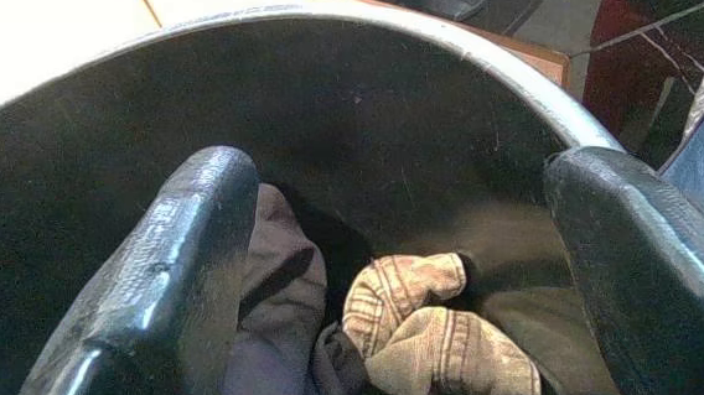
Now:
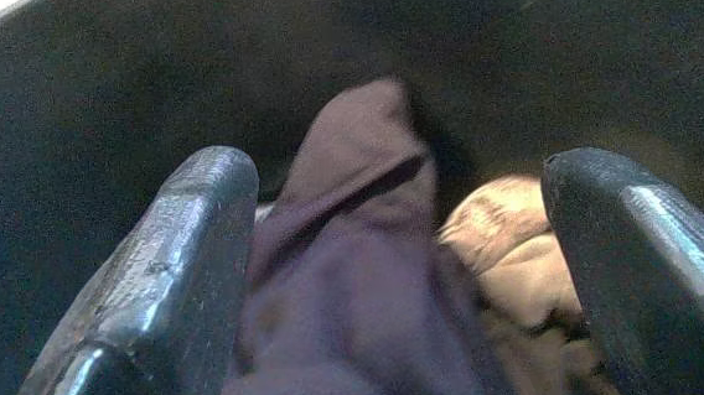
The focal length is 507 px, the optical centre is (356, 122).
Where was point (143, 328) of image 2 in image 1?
on the gripper
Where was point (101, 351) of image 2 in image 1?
on the gripper
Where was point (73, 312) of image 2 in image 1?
on the gripper
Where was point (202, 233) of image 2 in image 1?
on the gripper
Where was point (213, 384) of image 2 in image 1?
on the gripper
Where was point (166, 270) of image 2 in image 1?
on the gripper
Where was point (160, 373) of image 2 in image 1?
on the gripper
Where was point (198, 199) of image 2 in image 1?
on the gripper
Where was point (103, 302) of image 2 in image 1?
on the gripper
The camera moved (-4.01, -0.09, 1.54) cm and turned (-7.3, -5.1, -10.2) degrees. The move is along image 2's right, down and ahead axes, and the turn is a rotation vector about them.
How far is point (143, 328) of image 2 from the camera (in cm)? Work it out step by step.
Same point in image 1: it moves with the camera, so can't triangulate
Depth by eye ≈ 5.6 cm
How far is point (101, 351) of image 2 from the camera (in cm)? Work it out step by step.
Same point in image 1: it moves with the camera, so can't triangulate
Depth by eye ≈ 5.4 cm
